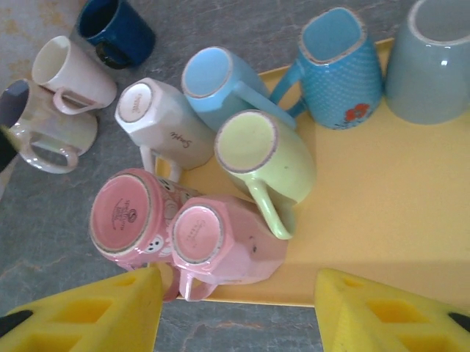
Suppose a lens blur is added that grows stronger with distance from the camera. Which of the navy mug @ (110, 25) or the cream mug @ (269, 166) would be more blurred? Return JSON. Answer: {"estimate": "the navy mug"}
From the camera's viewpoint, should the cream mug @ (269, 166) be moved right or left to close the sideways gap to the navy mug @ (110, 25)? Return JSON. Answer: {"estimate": "left"}
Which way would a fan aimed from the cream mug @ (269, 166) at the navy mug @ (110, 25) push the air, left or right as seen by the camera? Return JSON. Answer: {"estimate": "left"}
